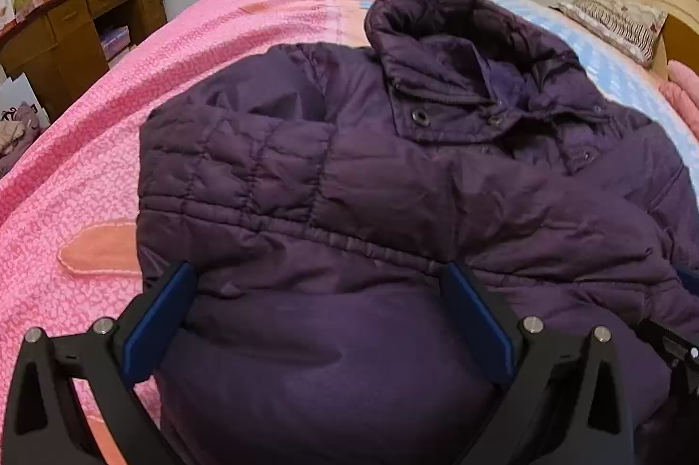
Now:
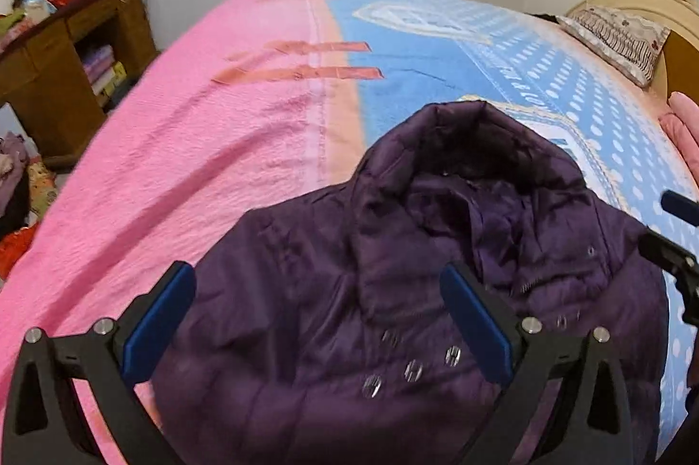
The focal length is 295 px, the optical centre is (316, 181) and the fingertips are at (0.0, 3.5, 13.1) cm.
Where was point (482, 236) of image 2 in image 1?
[492, 78]
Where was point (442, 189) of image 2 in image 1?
[448, 40]
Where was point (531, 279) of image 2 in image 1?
[546, 117]
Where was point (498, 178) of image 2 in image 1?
[500, 60]
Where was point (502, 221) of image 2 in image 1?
[507, 78]
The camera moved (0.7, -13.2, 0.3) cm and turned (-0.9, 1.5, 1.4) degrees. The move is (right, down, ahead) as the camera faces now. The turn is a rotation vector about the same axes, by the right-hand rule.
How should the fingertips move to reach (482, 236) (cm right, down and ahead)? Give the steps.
In image 1: (492, 78)
Lens distortion: too large to triangulate
Estimated depth ≈ 18.0 cm
Right of the camera ≈ 11.6 cm
Down from the camera ≈ 3.8 cm
From the fingertips = (right, down, depth) - fingertips = (11.6, 3.8, 18.0) - (0.0, 3.5, 13.1) = (11.6, 0.3, 4.9) cm
Would the fingertips close on that exact spot? no
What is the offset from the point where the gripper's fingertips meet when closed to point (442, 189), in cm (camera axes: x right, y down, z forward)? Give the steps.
In image 1: (448, 40)
Lens distortion: too large to triangulate
Estimated depth ≈ 19.9 cm
Right of the camera ≈ 9.1 cm
Down from the camera ≈ 0.6 cm
From the fingertips = (right, down, depth) - fingertips = (9.1, 0.6, 19.9) - (0.0, 3.5, 13.1) = (9.1, -2.9, 6.8) cm
Would the fingertips close on that exact spot? no
